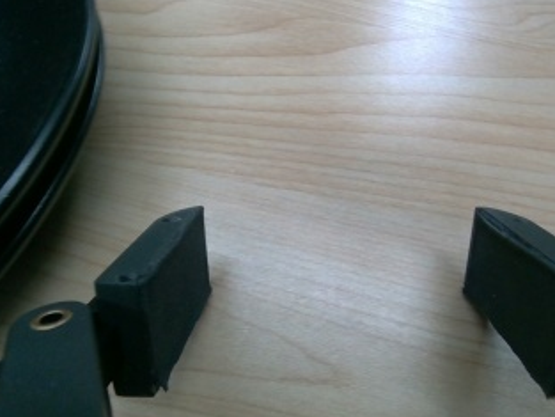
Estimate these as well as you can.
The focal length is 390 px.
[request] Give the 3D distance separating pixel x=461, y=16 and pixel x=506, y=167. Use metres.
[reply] 0.079 m
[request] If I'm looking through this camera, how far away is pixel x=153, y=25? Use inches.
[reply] 6.5 in
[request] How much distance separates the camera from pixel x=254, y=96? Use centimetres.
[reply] 14.2 cm
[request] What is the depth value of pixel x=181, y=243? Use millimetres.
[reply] 76 mm
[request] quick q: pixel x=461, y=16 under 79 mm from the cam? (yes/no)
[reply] no
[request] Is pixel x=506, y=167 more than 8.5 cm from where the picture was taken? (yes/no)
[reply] yes
